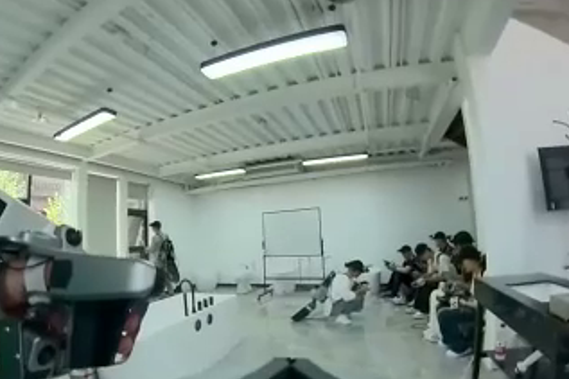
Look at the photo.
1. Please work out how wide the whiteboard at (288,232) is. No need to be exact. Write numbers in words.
one hundred three centimetres
